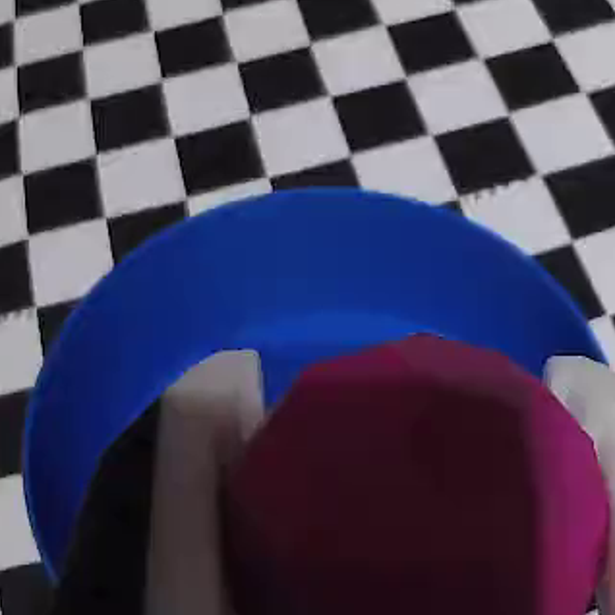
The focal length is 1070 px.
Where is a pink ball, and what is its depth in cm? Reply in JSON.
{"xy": [418, 505], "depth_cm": 8.3}
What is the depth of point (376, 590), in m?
0.082
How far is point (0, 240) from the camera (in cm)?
24.3
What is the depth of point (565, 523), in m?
0.084
